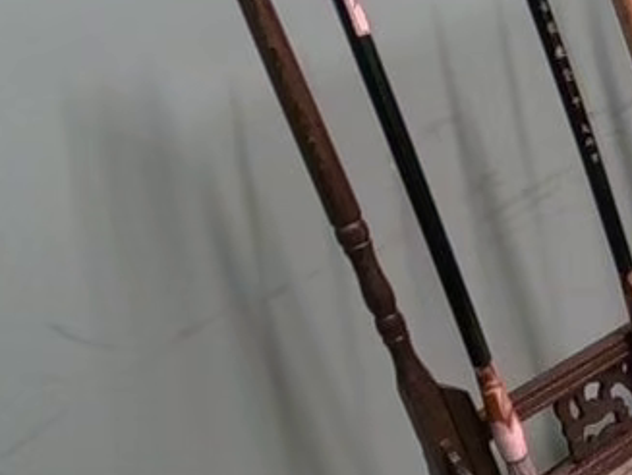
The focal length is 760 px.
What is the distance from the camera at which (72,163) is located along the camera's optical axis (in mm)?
432

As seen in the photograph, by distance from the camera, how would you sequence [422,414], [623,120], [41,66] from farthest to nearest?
[623,120] > [41,66] > [422,414]

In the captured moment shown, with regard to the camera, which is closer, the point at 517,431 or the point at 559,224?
the point at 517,431

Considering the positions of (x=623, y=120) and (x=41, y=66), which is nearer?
(x=41, y=66)

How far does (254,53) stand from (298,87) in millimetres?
144

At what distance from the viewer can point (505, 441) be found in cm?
35.1

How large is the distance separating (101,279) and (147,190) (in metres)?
0.057

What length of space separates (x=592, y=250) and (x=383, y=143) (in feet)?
0.566

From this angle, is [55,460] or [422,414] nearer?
[422,414]

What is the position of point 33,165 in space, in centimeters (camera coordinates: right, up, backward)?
(-15.4, 3.9, -42.7)

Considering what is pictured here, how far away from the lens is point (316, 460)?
1.572 feet

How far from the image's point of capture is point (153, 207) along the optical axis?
0.446 m

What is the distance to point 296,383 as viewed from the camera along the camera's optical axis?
1.554ft

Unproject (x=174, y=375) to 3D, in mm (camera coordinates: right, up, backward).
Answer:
(-83, -82, -452)

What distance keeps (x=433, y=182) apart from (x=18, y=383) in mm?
274

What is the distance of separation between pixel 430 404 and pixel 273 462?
0.539 ft

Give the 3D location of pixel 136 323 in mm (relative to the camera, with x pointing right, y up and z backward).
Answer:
(-103, -50, -445)

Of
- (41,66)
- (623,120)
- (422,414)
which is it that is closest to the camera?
(422,414)

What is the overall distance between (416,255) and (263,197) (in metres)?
0.103

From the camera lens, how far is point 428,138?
19.06 inches

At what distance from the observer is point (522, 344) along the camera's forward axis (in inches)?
20.09

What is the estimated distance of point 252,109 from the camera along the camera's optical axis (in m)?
0.459

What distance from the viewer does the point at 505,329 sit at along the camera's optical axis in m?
0.506
